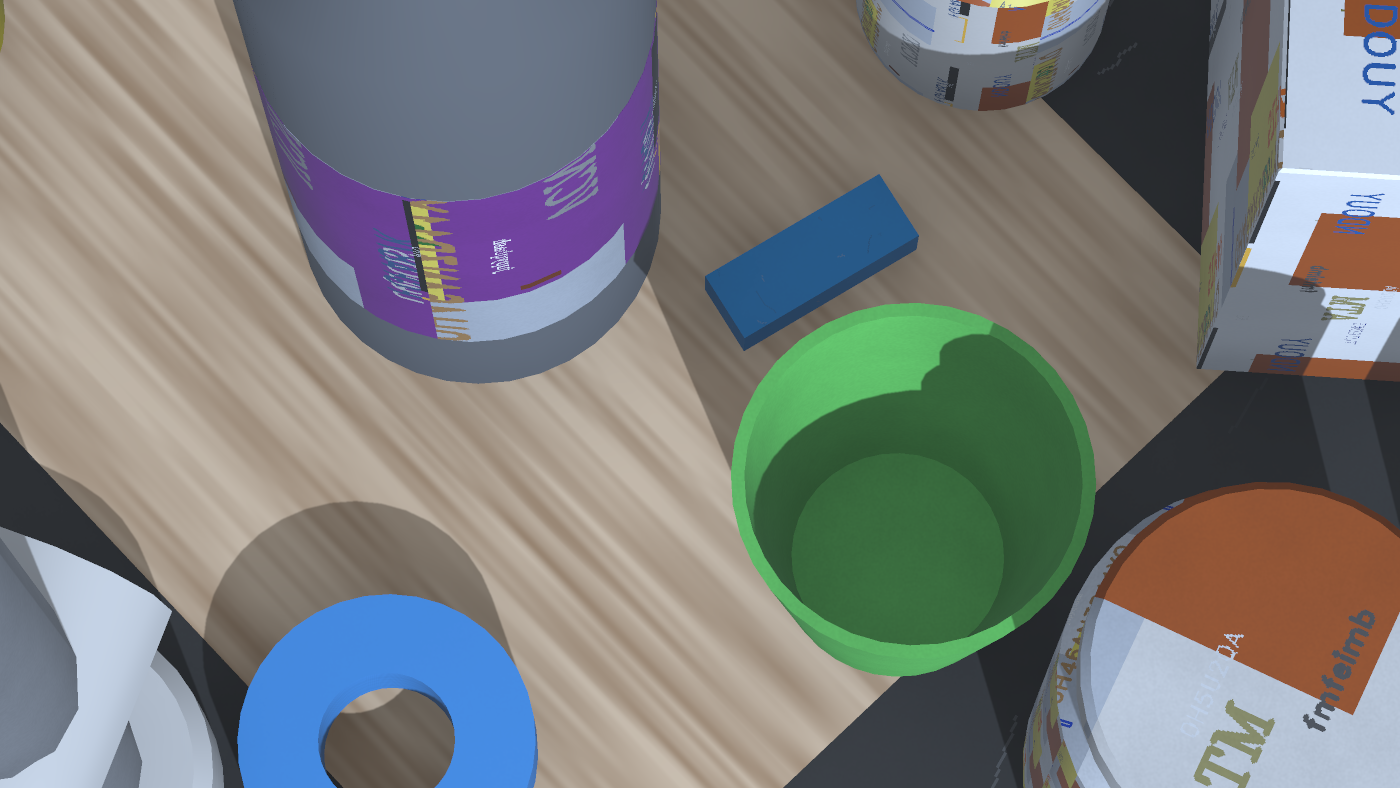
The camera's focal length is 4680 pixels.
Q: How far is the block at [811, 262] from where the picture was taken?
A. 1129mm
B. 681mm
A: A
Q: I want to know how far the cup at [912, 485] is from the camera.
A. 526mm
B. 5135mm
C. 1124mm
D. 2403mm
A: C
Q: Is distance camera to the spot at pixel [414, 655] smaller than 2000mm?
A. No
B. Yes
A: B
Q: Give me the range from the camera to the spot at pixel [1068, 757].
A. 517mm
B. 267mm
C. 1002mm
A: C
Q: Find the distance between the cup at [912, 485] and the block at [811, 262].
A. 59mm
B. 9mm
C. 31mm
D. 17mm
A: A
Q: how about the spot at pixel [287, 174], is it farther than 2000mm from the camera
A. Yes
B. No
A: B
Q: At what distance from the camera does the spot at pixel [312, 673] appear?
A. 1097mm
B. 1952mm
A: A
